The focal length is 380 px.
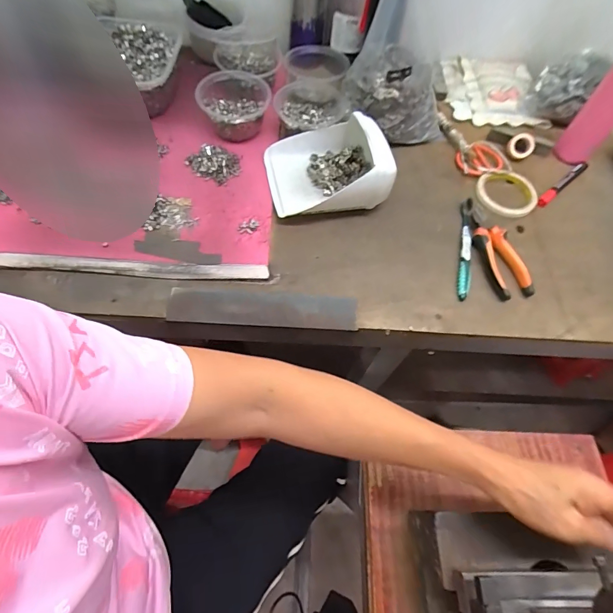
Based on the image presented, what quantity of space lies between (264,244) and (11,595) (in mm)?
429

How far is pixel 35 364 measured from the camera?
0.219 m

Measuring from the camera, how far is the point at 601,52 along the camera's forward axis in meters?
0.626

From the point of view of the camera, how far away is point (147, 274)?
0.515 meters

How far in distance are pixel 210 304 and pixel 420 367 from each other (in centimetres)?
89.3

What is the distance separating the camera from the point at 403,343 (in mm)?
545

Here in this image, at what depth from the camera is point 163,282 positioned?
1.687ft

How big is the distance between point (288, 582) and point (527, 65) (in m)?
1.270

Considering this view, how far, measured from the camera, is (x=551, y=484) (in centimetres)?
31.3

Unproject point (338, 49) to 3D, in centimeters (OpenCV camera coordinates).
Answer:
(5.7, -46.1, 68.5)

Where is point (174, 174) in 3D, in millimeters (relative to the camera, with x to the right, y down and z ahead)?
(-203, -203, 588)

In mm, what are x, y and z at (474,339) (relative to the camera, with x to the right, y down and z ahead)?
(231, 45, 524)

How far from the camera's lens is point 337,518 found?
39.29 inches

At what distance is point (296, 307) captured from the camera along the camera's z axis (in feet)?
1.667

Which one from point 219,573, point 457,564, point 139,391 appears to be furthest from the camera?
point 219,573

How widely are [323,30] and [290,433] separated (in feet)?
2.329

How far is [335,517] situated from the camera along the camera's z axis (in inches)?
39.32

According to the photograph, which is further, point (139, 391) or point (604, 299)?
point (604, 299)

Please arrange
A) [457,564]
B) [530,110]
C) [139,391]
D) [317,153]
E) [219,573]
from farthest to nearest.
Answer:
[530,110] > [317,153] > [219,573] > [457,564] > [139,391]

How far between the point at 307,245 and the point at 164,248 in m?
0.200

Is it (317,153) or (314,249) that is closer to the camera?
(314,249)

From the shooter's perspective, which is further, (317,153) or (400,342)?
(317,153)

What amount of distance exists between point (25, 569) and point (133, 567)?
0.717 feet
